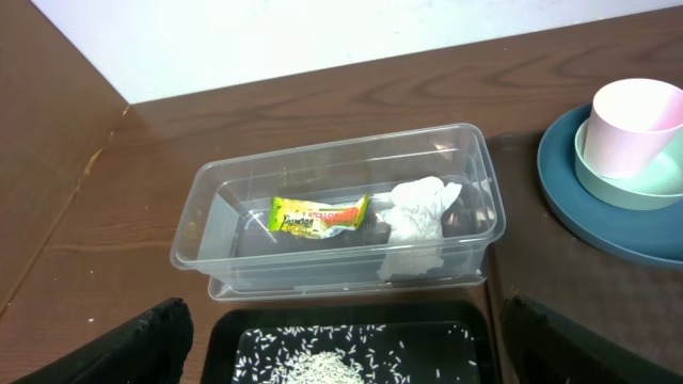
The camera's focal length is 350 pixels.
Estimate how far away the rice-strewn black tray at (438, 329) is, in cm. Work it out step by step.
Actual size ≈ 28.1 cm
Edge pixels: (210, 342), (489, 342)
Apparent size = 489 − 210 = 279 px
Depth = focal length × actual size / apparent size = 350 × 28.1 / 279 = 35.3 cm
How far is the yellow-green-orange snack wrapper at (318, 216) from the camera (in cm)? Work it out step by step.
Actual size ≈ 12.0 cm
Edge pixels: (269, 218), (363, 216)
Apparent size = √((363 − 269)² + (218 − 216)²) = 94 px
Depth = focal length × actual size / apparent size = 350 × 12.0 / 94 = 44.7 cm
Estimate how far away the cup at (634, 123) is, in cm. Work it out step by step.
Actual size ≈ 9.7 cm
Edge pixels: (626, 177), (642, 79)
Apparent size = √((642 − 626)² + (177 − 79)²) = 99 px
Depth = focal length × actual size / apparent size = 350 × 9.7 / 99 = 34.3 cm
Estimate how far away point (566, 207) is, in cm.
37.1
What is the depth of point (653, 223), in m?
0.346
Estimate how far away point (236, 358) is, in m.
0.372
